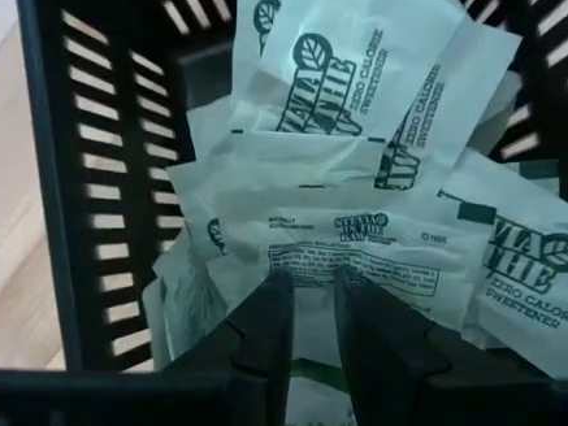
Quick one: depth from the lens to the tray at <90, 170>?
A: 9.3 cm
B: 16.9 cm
A
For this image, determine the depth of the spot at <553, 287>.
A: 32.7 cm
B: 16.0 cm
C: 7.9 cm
C
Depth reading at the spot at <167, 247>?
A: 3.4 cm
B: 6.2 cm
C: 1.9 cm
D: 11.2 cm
D
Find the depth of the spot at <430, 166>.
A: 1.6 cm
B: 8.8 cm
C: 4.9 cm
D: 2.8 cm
B
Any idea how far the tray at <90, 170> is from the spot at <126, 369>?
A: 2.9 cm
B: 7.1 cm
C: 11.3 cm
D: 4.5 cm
D
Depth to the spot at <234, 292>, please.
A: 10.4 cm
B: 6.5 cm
A
